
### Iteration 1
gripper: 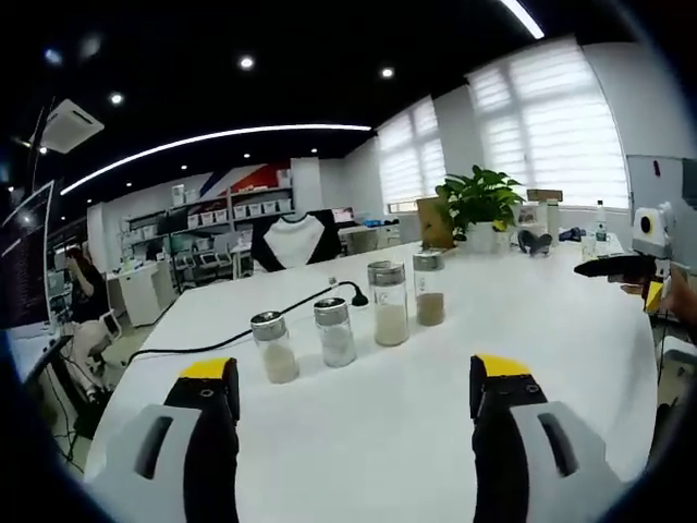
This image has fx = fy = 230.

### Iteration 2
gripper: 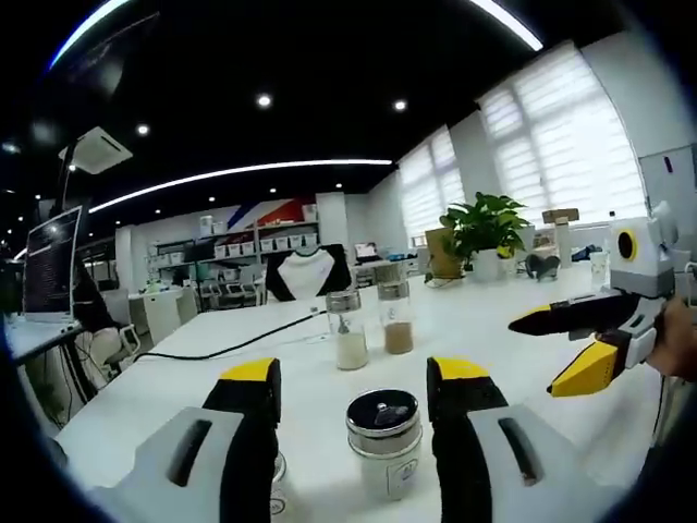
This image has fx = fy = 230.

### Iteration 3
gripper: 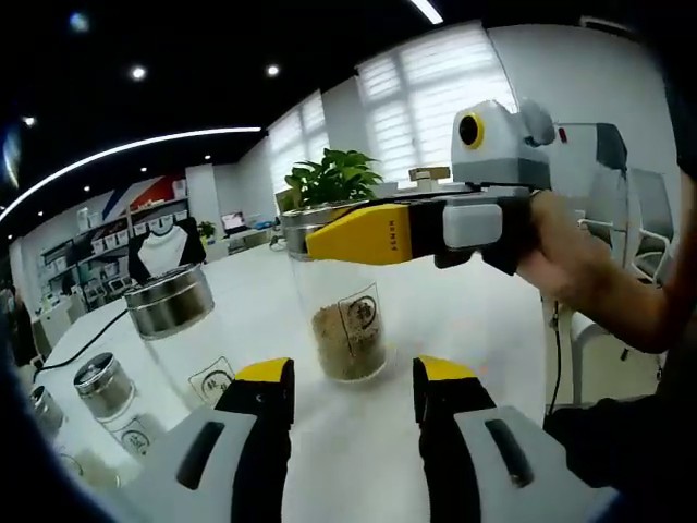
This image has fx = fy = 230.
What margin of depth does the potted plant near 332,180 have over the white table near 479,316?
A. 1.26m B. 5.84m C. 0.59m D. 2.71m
C.
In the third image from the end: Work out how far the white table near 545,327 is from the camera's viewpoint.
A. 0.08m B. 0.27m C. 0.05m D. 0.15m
B.
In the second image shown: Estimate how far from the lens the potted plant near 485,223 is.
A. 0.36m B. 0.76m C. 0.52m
B.
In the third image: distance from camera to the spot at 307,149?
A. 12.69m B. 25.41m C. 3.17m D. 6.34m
C.
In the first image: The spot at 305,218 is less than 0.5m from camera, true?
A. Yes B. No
B.
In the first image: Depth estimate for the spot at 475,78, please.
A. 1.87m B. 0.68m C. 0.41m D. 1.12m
A.
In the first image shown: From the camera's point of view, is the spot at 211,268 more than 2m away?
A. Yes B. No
A.
